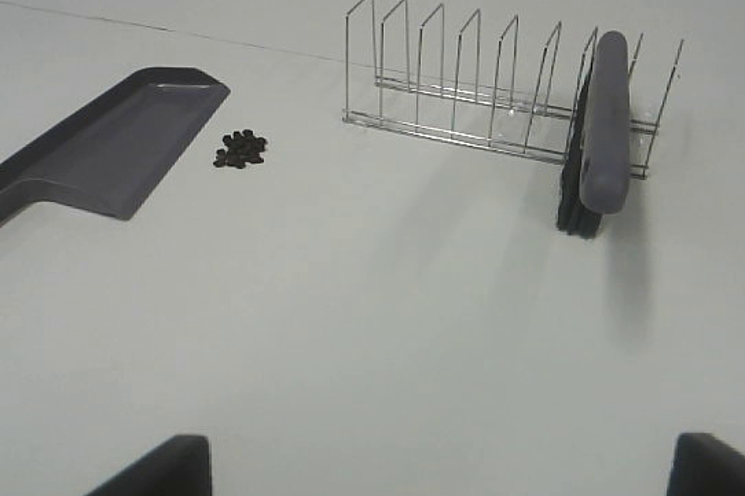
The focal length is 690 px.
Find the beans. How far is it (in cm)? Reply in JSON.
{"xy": [242, 150], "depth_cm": 62.5}
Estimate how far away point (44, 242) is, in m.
0.529
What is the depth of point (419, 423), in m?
0.431
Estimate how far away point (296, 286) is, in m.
0.510
